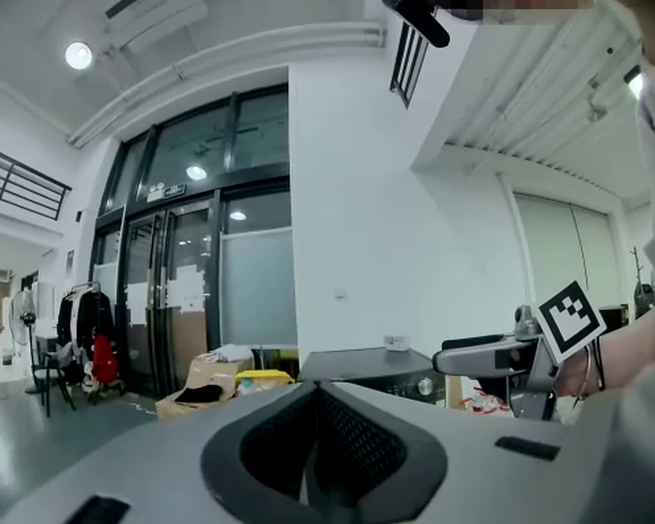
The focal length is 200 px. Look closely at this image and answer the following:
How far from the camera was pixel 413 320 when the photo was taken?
157.5cm

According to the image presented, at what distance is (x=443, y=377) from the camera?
2.190ft

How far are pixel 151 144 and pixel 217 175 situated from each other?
7.222 feet

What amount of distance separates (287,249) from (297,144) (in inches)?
44.68

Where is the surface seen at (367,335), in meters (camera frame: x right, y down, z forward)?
(0.332, 0.599, 1.561)

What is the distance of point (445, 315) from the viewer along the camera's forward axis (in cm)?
157.5

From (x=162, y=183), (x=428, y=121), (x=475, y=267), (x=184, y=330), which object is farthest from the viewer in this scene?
(x=162, y=183)

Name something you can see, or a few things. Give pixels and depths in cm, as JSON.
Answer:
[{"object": "dark machine", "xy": [365, 367], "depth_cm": 80.4}]

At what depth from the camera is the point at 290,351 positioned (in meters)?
2.045

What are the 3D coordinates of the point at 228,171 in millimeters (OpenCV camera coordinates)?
(-1273, -1212, 2349)

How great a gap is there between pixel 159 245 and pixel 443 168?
349.6 cm

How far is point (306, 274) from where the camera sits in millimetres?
1682

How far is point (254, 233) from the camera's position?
2185 millimetres

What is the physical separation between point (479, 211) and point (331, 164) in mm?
1573

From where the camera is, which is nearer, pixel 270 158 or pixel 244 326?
pixel 244 326

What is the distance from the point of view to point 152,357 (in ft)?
5.848

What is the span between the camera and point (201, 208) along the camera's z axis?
223.0cm

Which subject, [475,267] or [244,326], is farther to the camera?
[244,326]
